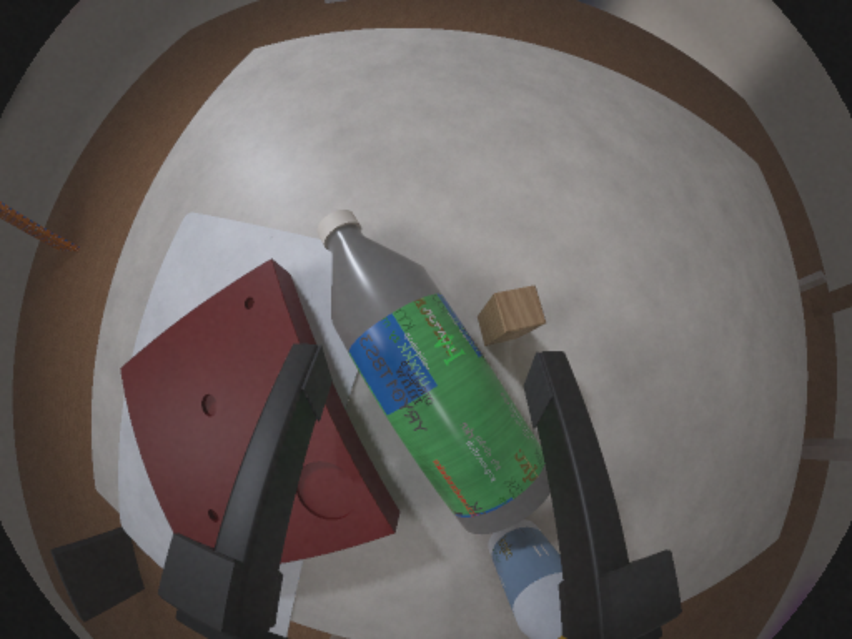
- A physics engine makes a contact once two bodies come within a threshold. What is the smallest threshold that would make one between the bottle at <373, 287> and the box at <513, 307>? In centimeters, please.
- 1.3cm
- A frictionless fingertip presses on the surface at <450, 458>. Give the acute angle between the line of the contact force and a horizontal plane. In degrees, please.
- 66°
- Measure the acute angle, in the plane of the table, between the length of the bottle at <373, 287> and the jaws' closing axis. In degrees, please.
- 56°
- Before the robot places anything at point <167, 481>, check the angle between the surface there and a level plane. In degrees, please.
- 0°
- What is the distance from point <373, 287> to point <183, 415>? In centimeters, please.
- 18.9cm
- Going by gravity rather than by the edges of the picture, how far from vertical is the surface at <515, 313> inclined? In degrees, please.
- 90°
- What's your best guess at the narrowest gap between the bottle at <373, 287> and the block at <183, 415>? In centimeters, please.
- 2.6cm
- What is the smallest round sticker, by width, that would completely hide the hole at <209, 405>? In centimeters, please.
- 1.7cm
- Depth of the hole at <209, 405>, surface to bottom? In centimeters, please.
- 0.5cm
